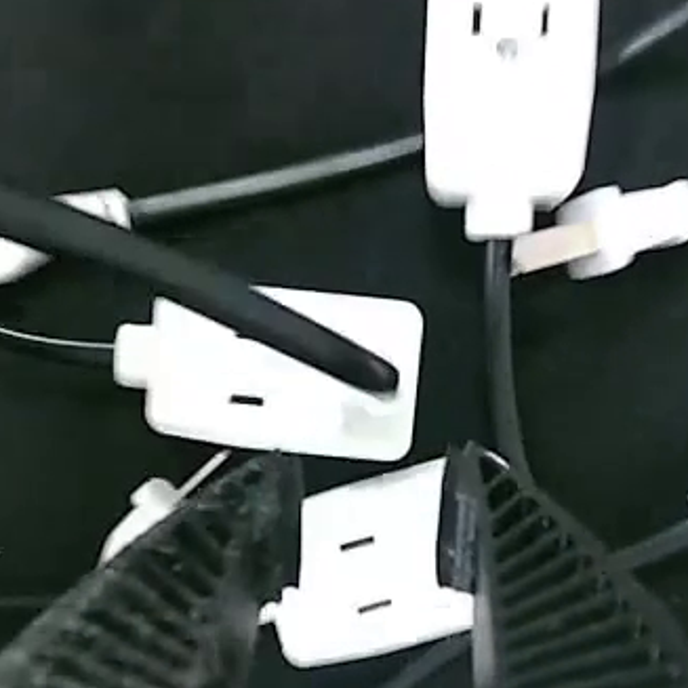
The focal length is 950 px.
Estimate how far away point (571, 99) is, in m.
0.169
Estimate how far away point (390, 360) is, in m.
0.171
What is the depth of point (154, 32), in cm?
19.4
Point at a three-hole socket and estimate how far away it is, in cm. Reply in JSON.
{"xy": [510, 49], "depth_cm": 16.9}
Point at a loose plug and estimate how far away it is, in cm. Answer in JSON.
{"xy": [644, 217], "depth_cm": 17.2}
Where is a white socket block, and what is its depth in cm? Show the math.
Position in the image: (365, 575)
Opposite edges: (341, 486), (385, 653)
Size in the image = √((385 − 341)² + (653 − 486)²) = 173 px
Real size ≈ 3.1 cm
Depth = focal length × real size / size in the image = 950 × 3.1 / 173 = 17.0 cm
